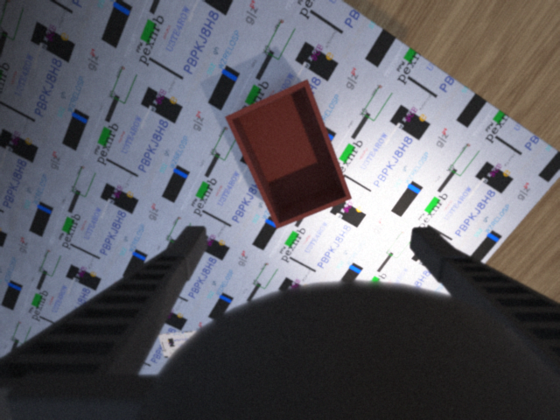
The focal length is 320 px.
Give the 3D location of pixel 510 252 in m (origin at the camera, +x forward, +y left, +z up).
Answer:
(1.350, -0.959, -0.177)

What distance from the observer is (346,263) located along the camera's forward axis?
55.6cm

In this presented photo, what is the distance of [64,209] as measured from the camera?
20.73 inches

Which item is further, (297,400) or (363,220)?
(363,220)

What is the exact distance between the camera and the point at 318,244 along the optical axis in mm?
545

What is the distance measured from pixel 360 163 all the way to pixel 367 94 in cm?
10.0

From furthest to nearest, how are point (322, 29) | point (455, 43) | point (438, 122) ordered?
point (455, 43)
point (438, 122)
point (322, 29)

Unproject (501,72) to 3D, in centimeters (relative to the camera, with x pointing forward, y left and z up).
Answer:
(114.0, -77.9, 48.4)

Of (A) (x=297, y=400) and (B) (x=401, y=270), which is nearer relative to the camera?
(A) (x=297, y=400)

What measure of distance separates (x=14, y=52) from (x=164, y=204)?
0.954 feet

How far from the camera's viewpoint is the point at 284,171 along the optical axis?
19.88 inches

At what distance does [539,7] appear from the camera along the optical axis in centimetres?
108.0

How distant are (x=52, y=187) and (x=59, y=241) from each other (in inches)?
3.69

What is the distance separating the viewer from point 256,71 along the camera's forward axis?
46.4cm

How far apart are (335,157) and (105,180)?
1.180ft

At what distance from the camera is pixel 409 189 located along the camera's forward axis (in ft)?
1.69

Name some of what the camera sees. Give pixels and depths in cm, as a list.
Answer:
- bin (290, 154): 49.7 cm
- card (173, 341): 60.4 cm

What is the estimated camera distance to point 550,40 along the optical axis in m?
1.11
